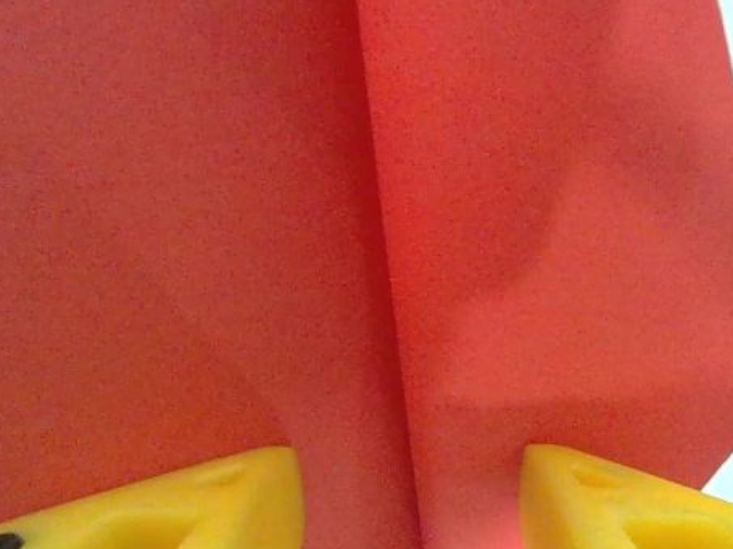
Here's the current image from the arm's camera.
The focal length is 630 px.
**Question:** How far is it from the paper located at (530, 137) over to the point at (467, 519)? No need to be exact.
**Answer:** around 0.06 m

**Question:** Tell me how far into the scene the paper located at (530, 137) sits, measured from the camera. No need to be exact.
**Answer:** around 0.08 m

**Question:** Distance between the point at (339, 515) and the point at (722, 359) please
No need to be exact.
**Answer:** around 0.06 m

